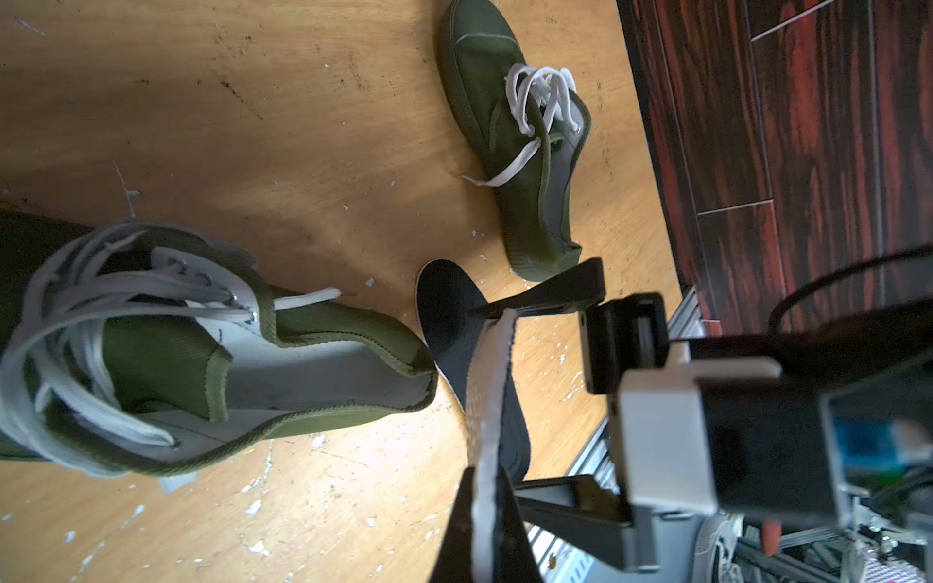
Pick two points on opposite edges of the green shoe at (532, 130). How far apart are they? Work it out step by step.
Physical size ~ 11.1 cm
Opposite edges: (472, 147), (588, 116)
Size in pixels = sqrt((588 - 472)**2 + (147 - 116)**2) = 120 px
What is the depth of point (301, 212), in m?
0.238
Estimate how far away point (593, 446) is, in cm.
46.2
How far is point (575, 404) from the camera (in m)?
0.441
